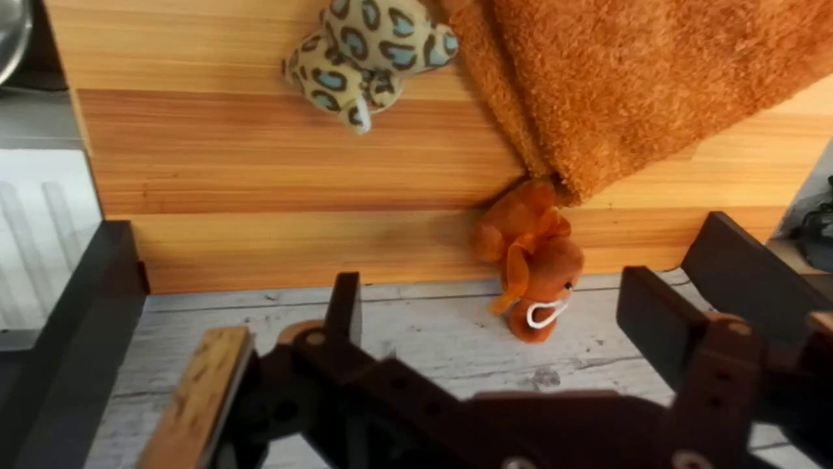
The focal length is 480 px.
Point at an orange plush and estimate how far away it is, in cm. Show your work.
Location: (537, 253)
Endpoints: (499, 199), (555, 323)
Apparent size = sqrt((555 - 499)^2 + (323 - 199)^2) = 136 px
Real size: about 6.9 cm
Distance = focal length * real size / apparent size = 480 * 6.9 / 136 = 24.4 cm
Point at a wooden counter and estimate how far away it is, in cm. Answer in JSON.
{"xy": [293, 156], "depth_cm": 21.9}
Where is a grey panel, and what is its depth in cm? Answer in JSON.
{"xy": [442, 326], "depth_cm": 25.5}
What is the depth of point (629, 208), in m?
0.273
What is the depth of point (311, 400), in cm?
10.4
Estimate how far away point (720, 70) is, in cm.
21.9
